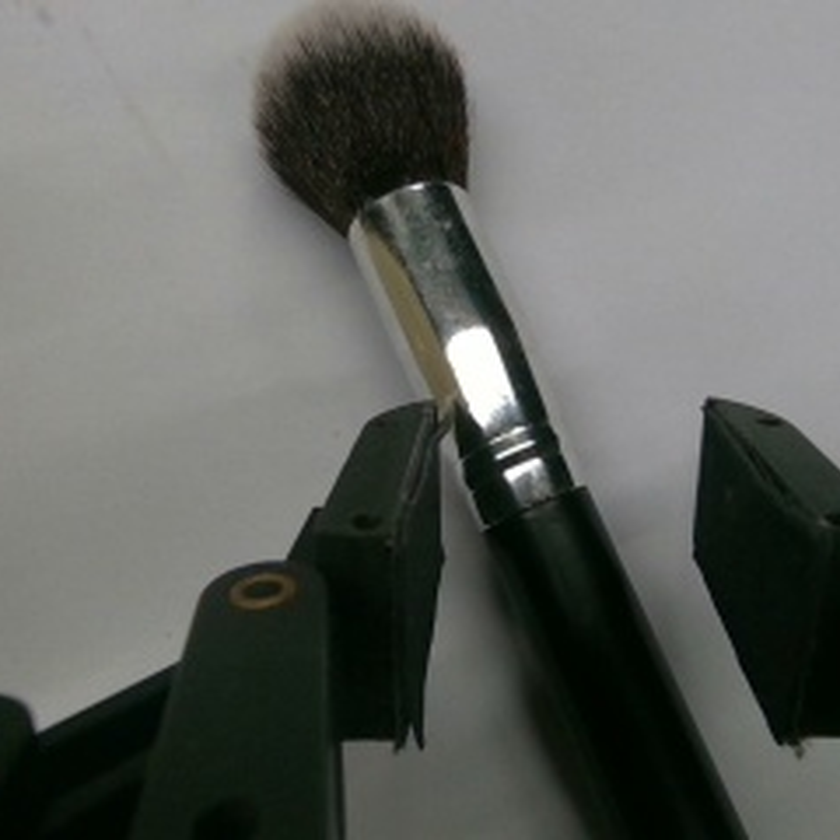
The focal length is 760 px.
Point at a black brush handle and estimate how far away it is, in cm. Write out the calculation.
Position in the image: (621, 705)
Opposite edges: (557, 708), (662, 660)
Apparent size = √((662 − 557)² + (708 − 660)²) = 115 px
Actual size ≈ 1.6 cm
Distance from the camera = focal length × actual size / apparent size = 760 × 1.6 / 115 = 10.6 cm
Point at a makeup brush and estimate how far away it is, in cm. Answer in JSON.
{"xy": [362, 96], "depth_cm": 11.3}
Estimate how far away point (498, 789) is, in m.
0.11
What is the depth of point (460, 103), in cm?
12.2
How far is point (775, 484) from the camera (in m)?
0.08
